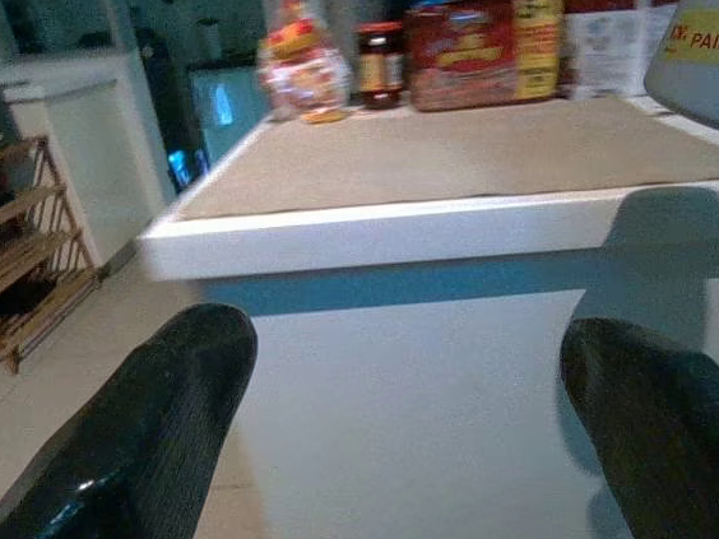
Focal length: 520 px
Question: If you measured from the camera, how much farther would the point at (414, 82) be than the point at (407, 521)?
[a] 9.2 centimetres [b] 65.5 centimetres [c] 34.1 centimetres [d] 17.7 centimetres
Answer: d

Question: Compute the norm of the vector from the point at (407, 521) to the point at (574, 297).
[a] 42.3 centimetres [b] 72.8 centimetres [c] 24.6 centimetres [d] 14.3 centimetres
Answer: c

Question: dist the point at (710, 286) to the point at (314, 131)?
[a] 39.3 centimetres [b] 62.2 centimetres
Answer: a

Question: Which of these two is further from the camera: the point at (574, 297), the point at (598, 27)?
[a] the point at (598, 27) [b] the point at (574, 297)
Answer: a

Question: How far away from the viewer does the point at (715, 311) sit?
[a] 34.0 centimetres [b] 9.3 centimetres [c] 17.8 centimetres
Answer: a

Question: Estimate depth: the point at (314, 131).
[a] 37.9 centimetres [b] 56.2 centimetres
Answer: b

